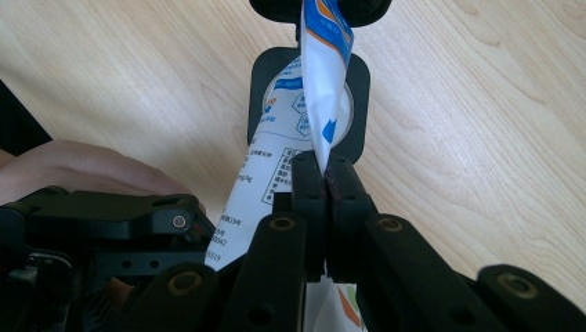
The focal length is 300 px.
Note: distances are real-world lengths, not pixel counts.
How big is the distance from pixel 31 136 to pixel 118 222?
0.254 metres

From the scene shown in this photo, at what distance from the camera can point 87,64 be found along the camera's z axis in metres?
0.267

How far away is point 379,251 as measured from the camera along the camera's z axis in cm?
6.5

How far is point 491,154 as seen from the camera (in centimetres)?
26.7

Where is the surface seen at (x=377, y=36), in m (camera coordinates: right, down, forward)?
(0.074, -0.112, 0.260)

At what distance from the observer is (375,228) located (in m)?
0.072

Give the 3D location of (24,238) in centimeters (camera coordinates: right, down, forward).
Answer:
(-9.4, 2.5, 10.4)

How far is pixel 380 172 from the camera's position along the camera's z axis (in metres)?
0.270

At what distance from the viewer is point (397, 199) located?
0.272 m

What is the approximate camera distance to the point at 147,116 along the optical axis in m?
0.270

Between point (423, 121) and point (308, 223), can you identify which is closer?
point (308, 223)

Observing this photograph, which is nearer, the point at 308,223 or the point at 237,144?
the point at 308,223

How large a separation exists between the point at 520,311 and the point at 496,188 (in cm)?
26.3

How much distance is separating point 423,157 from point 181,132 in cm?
21.8

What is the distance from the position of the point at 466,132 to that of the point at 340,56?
0.700 feet

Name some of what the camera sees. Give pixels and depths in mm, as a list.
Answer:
- bag (325, 89): 98 mm

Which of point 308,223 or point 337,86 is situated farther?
point 337,86

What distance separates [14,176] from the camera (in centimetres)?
14.3
